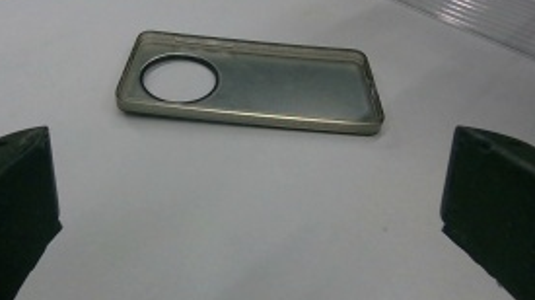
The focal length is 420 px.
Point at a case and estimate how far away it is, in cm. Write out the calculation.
Pixel: (251, 84)
Opposite edges: (123, 71), (379, 95)
Apparent size = √((379 − 123)² + (95 − 71)²) = 257 px
True size ≈ 17.3 cm
Depth = focal length × true size ÷ apparent size = 420 × 17.3 ÷ 257 = 28.3 cm
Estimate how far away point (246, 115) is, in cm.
26.2
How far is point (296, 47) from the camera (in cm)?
31.8
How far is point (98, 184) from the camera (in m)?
0.225
